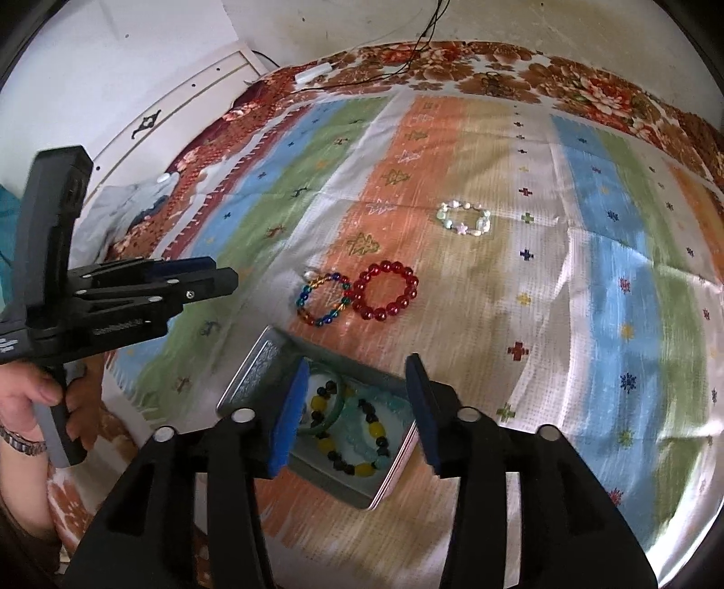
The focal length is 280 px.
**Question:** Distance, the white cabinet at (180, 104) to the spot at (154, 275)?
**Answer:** Estimated: 101.9 cm.

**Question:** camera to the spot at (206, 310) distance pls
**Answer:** 32.9 cm.

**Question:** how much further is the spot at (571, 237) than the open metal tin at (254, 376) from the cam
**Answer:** 4.0 cm.

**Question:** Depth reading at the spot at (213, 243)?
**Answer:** It's about 41.0 cm away.

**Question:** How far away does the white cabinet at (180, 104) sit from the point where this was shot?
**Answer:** About 68.6 cm.

